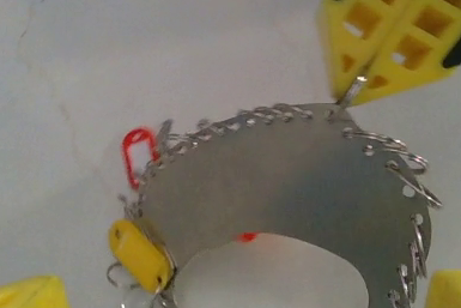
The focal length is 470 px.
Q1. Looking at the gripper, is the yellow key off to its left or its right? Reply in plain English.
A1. To bring the tool in line with the yellow key, nudge it left.

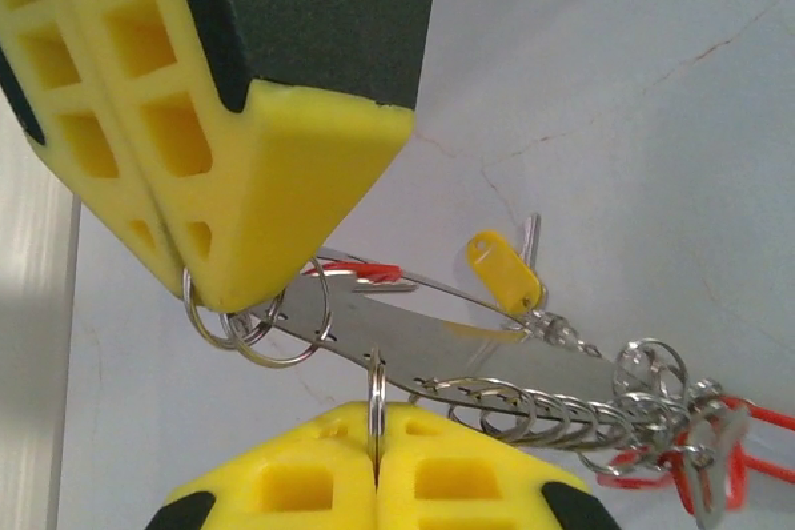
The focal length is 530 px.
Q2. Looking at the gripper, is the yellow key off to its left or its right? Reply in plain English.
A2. To bring the tool in line with the yellow key, nudge it right.

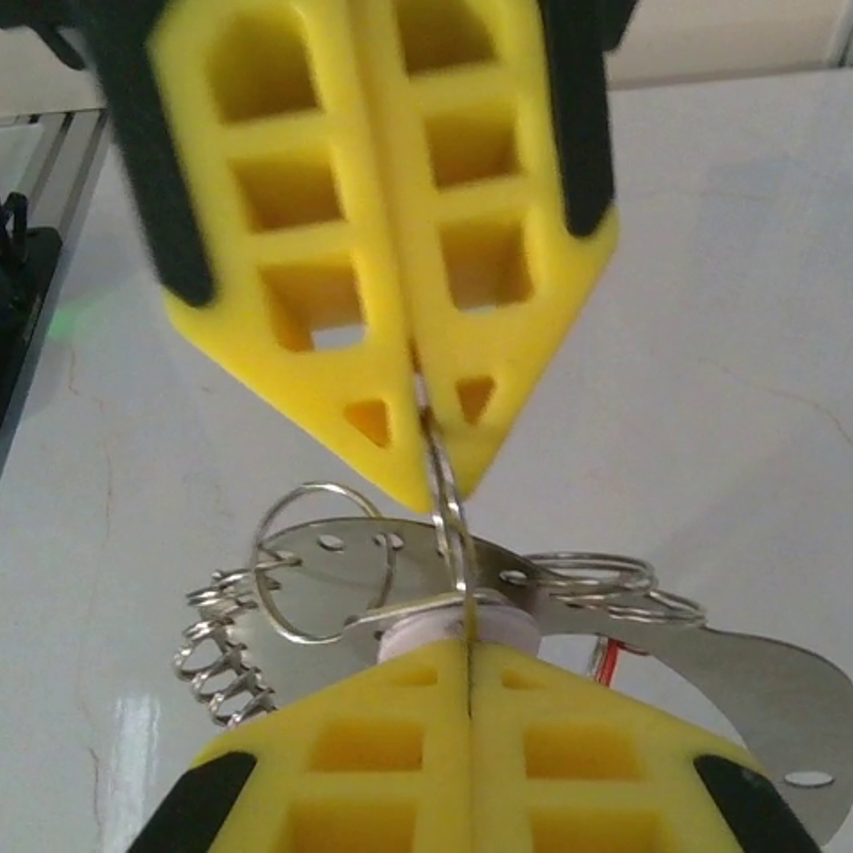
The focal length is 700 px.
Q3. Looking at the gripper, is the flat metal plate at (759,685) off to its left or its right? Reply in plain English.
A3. To bring the tool in line with the flat metal plate at (759,685), nudge it right.

